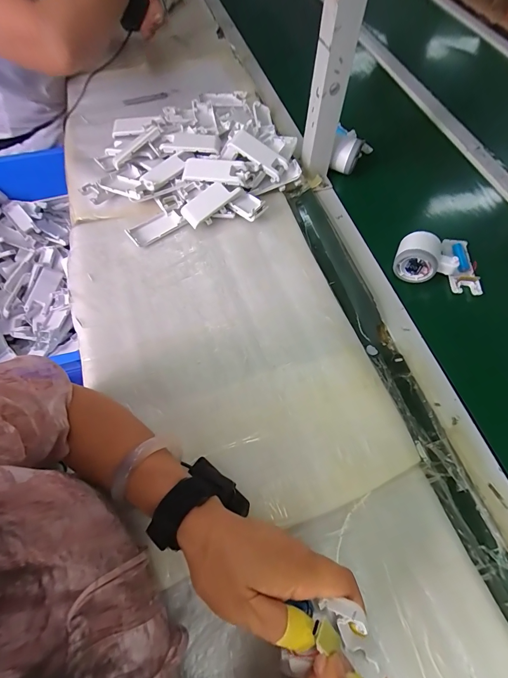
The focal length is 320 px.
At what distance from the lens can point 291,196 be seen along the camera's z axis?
563mm

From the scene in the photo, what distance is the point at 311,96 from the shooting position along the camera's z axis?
0.49 m

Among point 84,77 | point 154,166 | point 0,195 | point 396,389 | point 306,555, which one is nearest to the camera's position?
point 306,555

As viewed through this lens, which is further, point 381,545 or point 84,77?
point 84,77

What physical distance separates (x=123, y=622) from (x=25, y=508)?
11.3cm

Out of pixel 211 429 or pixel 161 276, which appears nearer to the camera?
pixel 211 429

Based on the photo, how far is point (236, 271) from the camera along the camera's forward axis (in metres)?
0.48

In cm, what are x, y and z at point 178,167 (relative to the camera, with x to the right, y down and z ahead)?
(-12.4, -28.1, 52.3)

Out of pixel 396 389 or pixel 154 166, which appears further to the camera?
pixel 154 166

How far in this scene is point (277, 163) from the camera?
531 millimetres

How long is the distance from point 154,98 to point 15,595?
2.648 feet

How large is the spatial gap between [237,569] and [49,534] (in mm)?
132

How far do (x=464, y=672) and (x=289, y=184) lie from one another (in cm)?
63.9

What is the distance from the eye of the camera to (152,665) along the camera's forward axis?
241 millimetres

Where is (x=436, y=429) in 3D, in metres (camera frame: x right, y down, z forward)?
(0.221, 0.109, 0.385)

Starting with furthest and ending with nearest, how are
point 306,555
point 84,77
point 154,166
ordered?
1. point 84,77
2. point 154,166
3. point 306,555

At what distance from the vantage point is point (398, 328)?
1.474 ft

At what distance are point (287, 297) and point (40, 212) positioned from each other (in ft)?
2.08

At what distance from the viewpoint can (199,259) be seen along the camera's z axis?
0.49m

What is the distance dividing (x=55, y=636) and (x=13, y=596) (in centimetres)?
3.6

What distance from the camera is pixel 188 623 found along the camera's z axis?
11.67 inches

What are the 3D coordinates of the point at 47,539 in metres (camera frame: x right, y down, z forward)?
(-0.141, 0.137, 0.219)

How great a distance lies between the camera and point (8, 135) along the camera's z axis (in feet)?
2.30
